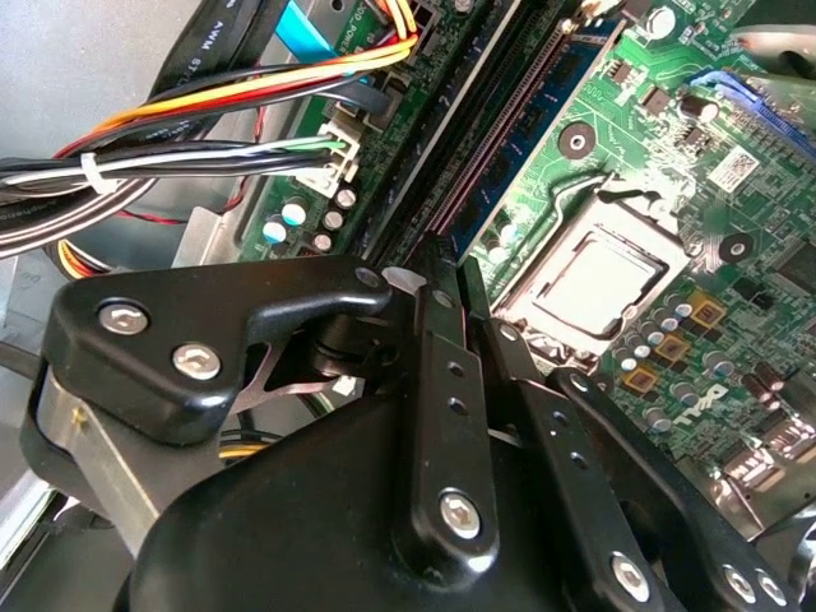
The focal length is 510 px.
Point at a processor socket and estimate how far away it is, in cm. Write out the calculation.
Pixel: (607, 267)
Opposite edges: (549, 334), (648, 219)
Span in pixels = sqrt((648 - 549)^2 + (334 - 219)^2) = 152 px
Real span ≈ 5.4 cm
Distance from the camera = focal length * real span / span in pixels = 510 * 5.4 / 152 = 18.1 cm
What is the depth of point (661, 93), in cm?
15.2
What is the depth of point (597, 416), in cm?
11.1
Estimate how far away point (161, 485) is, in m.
0.066
